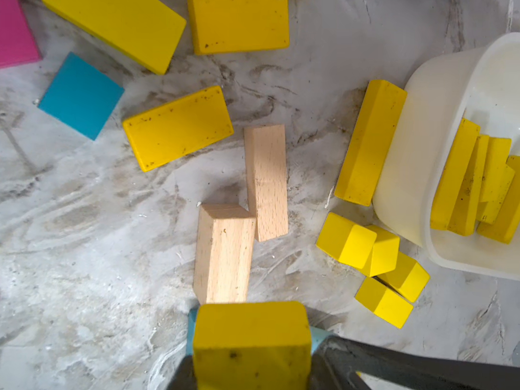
After the wrist spins the camera half a turn around its viewing axis, where would the small yellow building block at pixel (191, 122) be relative to the small yellow wooden cube at pixel (344, 240): right or left? Right.
If you trim the photo inward from its left edge, which gets cut off first, the small yellow building block at pixel (191, 122) or the small yellow wooden cube at pixel (344, 240)? The small yellow building block.
